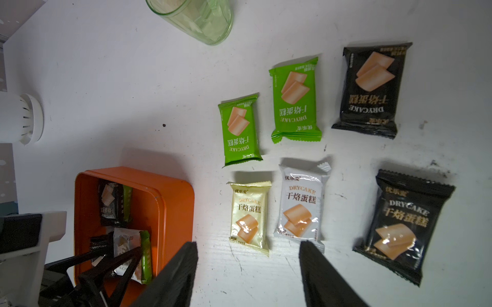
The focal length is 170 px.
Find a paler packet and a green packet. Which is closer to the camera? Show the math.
Paler packet: at (250, 199), depth ≈ 20.7 cm
Green packet: at (294, 84), depth ≈ 18.5 cm
Compare the depths: 18.5 < 20.7
Answer: green packet
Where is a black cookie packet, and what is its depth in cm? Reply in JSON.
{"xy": [376, 63], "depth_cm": 15.6}
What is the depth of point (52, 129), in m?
0.403
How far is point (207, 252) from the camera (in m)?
0.250
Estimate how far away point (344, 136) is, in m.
0.181
